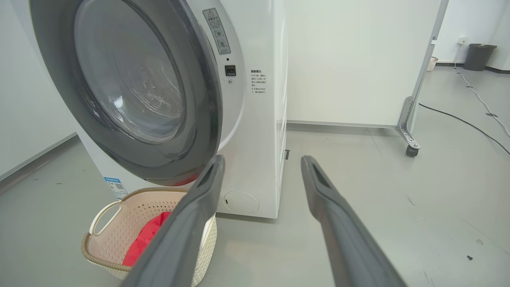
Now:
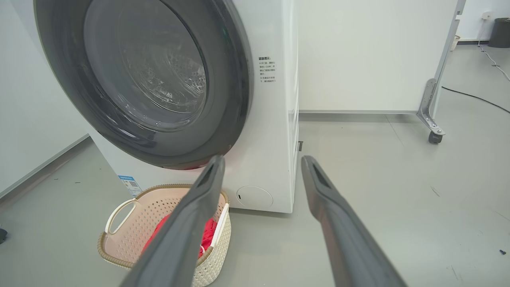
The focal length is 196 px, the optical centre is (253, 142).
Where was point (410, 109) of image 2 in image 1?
[390, 123]
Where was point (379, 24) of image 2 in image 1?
[362, 44]
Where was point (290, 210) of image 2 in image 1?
[275, 216]
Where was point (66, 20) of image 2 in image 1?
[66, 22]
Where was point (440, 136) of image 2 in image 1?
[417, 150]
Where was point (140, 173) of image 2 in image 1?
[125, 176]
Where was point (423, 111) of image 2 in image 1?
[401, 126]
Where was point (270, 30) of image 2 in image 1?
[262, 46]
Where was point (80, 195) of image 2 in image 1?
[62, 197]
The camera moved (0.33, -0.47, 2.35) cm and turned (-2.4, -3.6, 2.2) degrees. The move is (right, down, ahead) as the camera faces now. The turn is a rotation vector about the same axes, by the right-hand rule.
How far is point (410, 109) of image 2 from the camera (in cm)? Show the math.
In image 1: (390, 123)
Lens distortion: small
Corrected for the turn = (390, 123) rotated by (2.4, 3.6, -2.2) degrees = (409, 108)
Shift in x = 409 − 410 = -1 px, too small to triangulate
Depth by eye ≈ 89.9 cm
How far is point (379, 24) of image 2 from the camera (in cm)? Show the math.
In image 1: (362, 44)
Lens distortion: small
Corrected for the turn = (362, 44) rotated by (2.4, 3.6, -2.2) degrees = (377, 25)
Shift in x = 377 − 379 = -2 px, too small to triangulate
Depth by eye ≈ 73.5 cm
